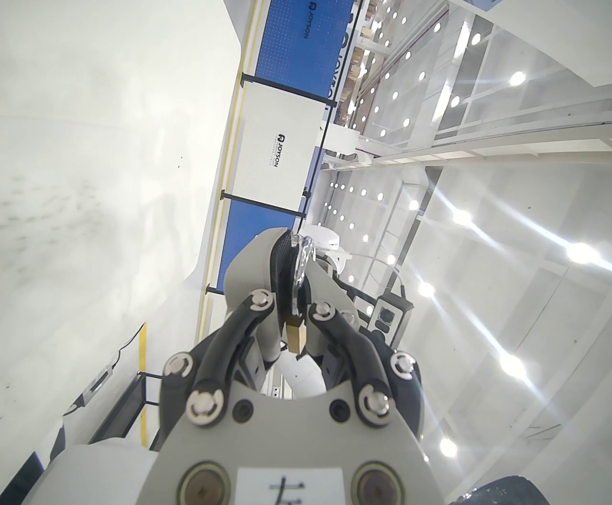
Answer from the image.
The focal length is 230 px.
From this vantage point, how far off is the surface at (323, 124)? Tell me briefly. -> Roughly 2.89 meters.
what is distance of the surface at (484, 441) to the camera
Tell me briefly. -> About 5.71 meters.
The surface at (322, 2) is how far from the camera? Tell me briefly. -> Approximately 2.39 meters.
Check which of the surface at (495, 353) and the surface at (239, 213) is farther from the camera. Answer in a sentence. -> The surface at (495, 353) is further.
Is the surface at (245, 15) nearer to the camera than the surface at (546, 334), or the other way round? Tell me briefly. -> Looks like the surface at (245, 15).
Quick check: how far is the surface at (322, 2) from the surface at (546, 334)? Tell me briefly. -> Looks like 7.95 meters.
